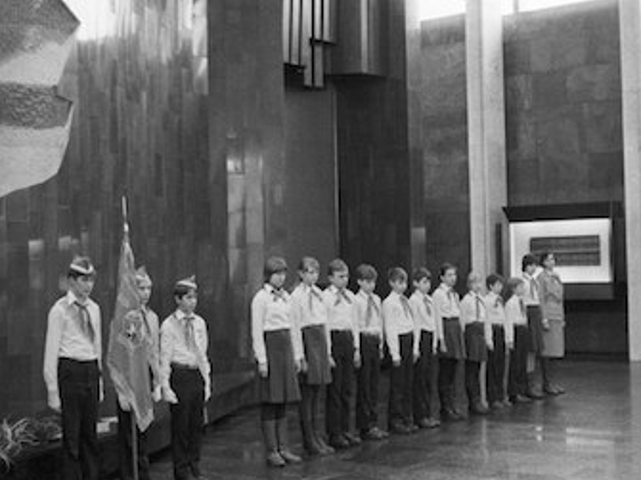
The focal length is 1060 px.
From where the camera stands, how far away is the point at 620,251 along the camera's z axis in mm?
17759

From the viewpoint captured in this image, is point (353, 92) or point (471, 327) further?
point (353, 92)

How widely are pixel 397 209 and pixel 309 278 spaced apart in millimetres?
7613

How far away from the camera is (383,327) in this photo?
10973mm

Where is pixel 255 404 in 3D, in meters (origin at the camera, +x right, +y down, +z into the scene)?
(-0.84, 2.15, 13.97)

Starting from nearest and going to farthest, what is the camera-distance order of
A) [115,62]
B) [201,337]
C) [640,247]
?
[201,337] → [115,62] → [640,247]

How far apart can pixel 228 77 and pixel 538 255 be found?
7.02 metres

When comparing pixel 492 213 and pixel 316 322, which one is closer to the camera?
pixel 316 322

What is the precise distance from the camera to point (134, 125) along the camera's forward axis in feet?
36.2

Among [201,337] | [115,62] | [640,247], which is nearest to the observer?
[201,337]

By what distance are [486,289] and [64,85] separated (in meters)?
5.69

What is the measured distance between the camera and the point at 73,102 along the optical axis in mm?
9682

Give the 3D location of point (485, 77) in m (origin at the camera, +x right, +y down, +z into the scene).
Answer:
(3.01, -2.97, 19.19)

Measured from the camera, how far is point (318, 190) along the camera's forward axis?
1783 centimetres

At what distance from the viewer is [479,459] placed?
30.1 ft

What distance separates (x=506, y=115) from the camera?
64.4 ft

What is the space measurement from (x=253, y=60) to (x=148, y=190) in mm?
3448

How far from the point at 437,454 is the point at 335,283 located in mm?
1917

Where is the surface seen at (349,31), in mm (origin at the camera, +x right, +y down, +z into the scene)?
(478, -3419, 17387)

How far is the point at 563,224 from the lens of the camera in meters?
18.3

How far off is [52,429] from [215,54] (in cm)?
645

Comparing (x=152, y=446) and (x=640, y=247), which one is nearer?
(x=152, y=446)

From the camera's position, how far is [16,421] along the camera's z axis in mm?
8907
